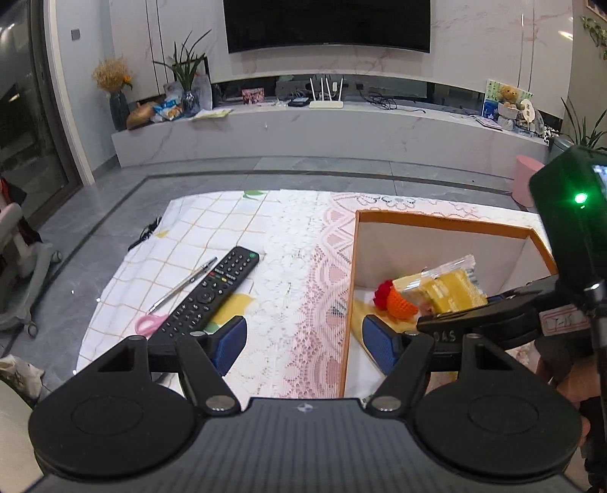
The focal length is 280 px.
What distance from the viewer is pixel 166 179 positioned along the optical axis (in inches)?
61.83

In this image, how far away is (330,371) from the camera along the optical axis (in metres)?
0.264

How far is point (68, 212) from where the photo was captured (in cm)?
142.6

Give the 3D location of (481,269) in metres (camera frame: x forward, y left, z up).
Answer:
(0.290, -0.210, -0.021)

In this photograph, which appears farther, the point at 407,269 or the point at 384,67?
the point at 384,67

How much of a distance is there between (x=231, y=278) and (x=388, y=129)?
1405 millimetres

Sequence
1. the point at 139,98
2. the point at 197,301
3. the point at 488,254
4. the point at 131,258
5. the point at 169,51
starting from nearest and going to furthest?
the point at 488,254, the point at 197,301, the point at 131,258, the point at 169,51, the point at 139,98

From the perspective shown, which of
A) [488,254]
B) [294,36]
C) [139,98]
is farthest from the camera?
[139,98]

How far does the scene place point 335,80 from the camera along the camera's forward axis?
1485 mm

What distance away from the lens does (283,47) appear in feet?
4.586

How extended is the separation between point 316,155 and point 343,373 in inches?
62.50

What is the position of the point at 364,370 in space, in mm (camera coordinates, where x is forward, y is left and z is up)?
(262, -59, -118)

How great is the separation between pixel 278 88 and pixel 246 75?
9.34 inches

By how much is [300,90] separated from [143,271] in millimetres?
1603

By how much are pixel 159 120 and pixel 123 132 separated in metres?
0.349

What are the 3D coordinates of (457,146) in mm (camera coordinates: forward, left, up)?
(1390, -883, 610)

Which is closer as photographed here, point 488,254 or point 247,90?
point 488,254

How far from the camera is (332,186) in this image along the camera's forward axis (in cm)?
134.6

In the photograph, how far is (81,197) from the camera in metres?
1.578

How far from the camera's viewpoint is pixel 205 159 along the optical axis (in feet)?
5.681

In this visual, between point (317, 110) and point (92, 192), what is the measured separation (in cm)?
167.3

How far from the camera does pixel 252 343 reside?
29.2 centimetres

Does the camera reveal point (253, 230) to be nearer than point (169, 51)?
Yes
